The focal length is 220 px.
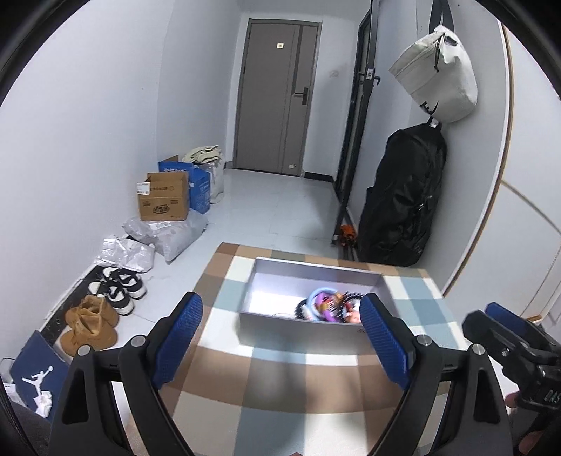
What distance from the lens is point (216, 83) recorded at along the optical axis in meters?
1.571

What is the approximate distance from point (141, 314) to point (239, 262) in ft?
1.968

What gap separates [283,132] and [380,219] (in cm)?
203.4

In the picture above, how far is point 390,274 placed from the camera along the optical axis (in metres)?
0.372

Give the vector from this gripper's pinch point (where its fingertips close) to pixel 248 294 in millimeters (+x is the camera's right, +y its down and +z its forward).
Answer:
(-36, 30, 116)

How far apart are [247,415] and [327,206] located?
173.2cm

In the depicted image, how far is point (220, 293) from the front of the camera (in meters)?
0.292

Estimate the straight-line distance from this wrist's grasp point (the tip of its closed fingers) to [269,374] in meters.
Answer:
0.128

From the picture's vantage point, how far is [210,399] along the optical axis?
162mm

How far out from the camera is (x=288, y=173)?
247.0cm

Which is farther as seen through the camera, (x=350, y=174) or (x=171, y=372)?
(x=350, y=174)

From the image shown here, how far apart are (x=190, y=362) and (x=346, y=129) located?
7.672ft

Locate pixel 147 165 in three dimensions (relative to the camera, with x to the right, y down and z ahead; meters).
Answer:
(-0.747, -0.418, 1.001)

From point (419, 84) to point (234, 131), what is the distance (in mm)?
2257

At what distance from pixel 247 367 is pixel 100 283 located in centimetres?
83.5

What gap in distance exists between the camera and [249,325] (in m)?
0.205

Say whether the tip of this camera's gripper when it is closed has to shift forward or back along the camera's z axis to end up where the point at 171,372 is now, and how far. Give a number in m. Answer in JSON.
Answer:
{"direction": "back", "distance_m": 0.066}

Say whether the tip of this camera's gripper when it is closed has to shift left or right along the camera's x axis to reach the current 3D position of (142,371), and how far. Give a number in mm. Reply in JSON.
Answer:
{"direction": "left", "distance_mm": 44}

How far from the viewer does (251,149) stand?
93.02 inches

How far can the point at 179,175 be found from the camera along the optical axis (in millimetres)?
999

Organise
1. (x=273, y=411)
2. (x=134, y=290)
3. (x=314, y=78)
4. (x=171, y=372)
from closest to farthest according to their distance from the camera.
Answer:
1. (x=171, y=372)
2. (x=273, y=411)
3. (x=134, y=290)
4. (x=314, y=78)

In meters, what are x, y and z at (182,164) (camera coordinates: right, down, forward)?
(-0.565, -0.434, 1.119)

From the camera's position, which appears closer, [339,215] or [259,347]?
[259,347]

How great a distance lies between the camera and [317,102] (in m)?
2.004

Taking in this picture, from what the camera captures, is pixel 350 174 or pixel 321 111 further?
pixel 321 111

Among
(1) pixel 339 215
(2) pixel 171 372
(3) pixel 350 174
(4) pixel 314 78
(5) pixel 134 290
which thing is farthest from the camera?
(4) pixel 314 78

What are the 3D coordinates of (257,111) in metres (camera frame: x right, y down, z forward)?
(-0.250, -1.439, 2.119)
